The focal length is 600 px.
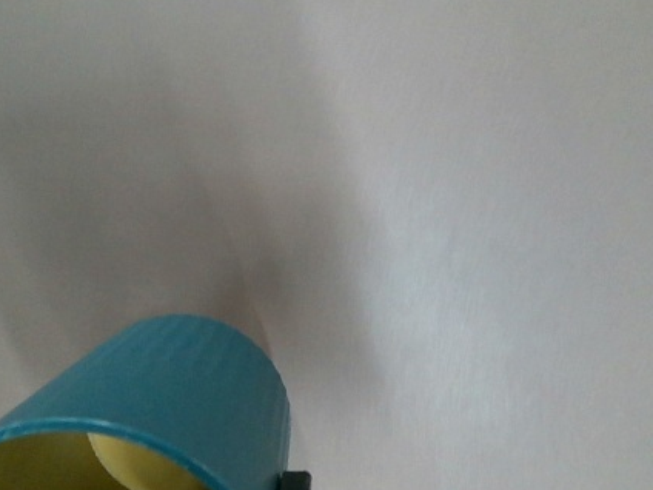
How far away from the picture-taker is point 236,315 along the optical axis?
228 millimetres

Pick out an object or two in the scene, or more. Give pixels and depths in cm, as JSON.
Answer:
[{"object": "cup", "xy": [165, 395], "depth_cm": 13.0}]

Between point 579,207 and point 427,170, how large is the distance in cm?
5.9

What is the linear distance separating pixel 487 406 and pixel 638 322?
0.216 feet

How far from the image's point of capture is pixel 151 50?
22.2 cm

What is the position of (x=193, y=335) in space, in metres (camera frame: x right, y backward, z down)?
(-0.043, -0.191, 0.029)

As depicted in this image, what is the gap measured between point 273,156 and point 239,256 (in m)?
0.040

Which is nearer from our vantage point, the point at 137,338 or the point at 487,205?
the point at 137,338

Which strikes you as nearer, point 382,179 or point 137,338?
point 137,338

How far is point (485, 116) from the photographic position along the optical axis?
0.736 feet

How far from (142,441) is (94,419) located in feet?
0.033

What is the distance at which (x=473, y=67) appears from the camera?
224mm

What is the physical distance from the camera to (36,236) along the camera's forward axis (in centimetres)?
22.5

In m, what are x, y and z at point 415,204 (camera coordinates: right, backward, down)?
(0.033, -0.226, -0.015)

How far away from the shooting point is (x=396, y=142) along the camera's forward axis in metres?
0.225

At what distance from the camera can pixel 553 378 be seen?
0.229 m

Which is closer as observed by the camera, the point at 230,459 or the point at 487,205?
the point at 230,459

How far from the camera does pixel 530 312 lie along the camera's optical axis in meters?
0.228
